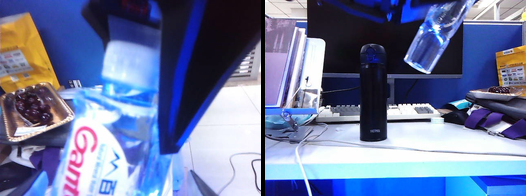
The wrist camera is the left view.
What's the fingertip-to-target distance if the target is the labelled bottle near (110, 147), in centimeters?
3.1 cm
